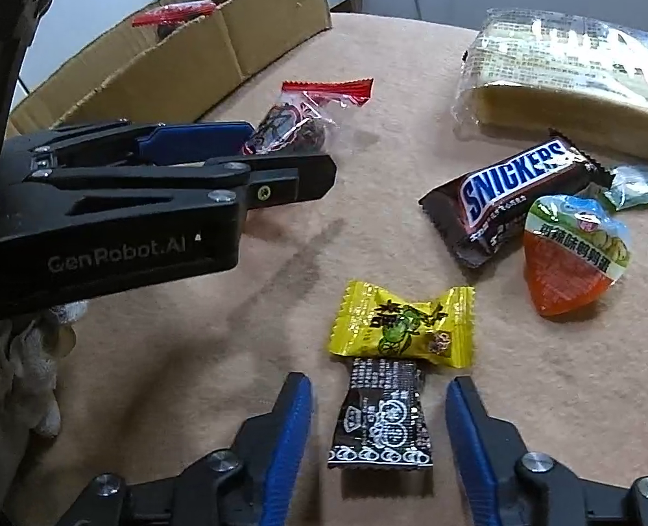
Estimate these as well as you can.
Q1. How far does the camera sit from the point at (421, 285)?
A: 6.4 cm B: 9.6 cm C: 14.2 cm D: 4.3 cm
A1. C

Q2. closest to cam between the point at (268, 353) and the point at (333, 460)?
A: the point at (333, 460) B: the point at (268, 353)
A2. A

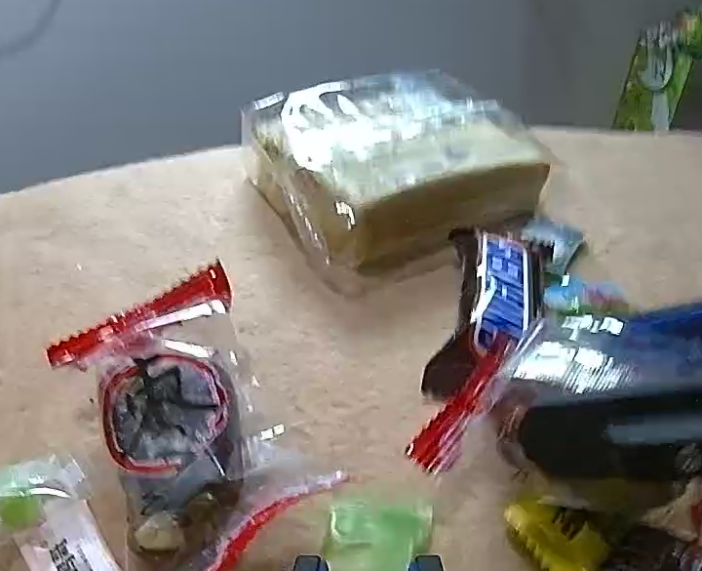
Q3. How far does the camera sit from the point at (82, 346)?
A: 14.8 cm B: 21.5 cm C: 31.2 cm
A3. A

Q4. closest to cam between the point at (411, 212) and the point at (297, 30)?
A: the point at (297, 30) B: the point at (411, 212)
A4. B

